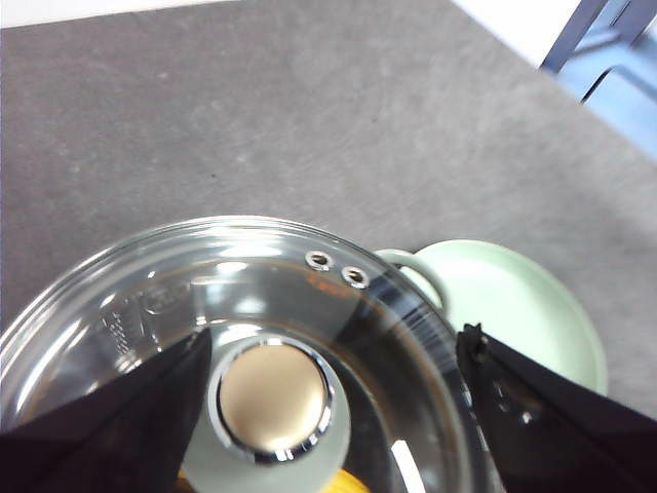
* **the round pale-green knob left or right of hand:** Left.
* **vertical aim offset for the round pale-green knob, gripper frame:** 1.6 inches down.
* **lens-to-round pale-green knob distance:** 6.7 inches.
